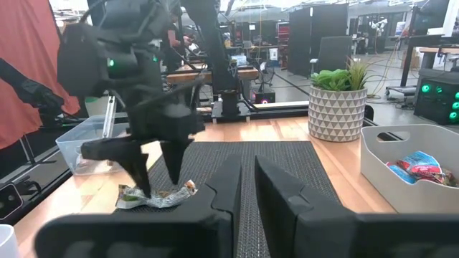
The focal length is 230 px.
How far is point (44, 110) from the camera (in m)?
0.768
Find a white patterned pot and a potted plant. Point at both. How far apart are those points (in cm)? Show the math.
White patterned pot: pixel (337, 107), depth ~ 52.9 cm
Potted plant: pixel (338, 90), depth ~ 53.7 cm
Gap across the image ~ 4.0 cm
Depth gap = 53.7 - 52.9 = 0.8 cm
Straight-line distance = sqrt(gap across the image**2 + depth gap**2) = sqrt(4.0**2 + 0.8**2) = 4.1 cm
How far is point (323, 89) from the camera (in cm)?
56.5
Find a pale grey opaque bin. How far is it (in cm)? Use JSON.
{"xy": [423, 197], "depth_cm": 27.9}
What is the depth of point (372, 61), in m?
4.245
